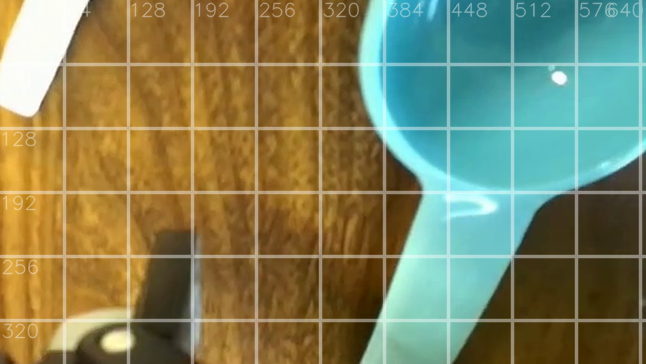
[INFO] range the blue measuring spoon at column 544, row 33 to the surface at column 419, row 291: 7 centimeters
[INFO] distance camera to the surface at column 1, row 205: 20 centimeters
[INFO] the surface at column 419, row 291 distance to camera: 20 centimeters
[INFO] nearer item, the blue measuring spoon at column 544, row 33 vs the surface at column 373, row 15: The surface at column 373, row 15
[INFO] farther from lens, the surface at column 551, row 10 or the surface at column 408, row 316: The surface at column 408, row 316
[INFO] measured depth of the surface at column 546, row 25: 17 centimeters
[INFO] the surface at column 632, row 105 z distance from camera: 17 centimeters
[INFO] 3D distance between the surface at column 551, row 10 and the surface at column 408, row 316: 8 centimeters
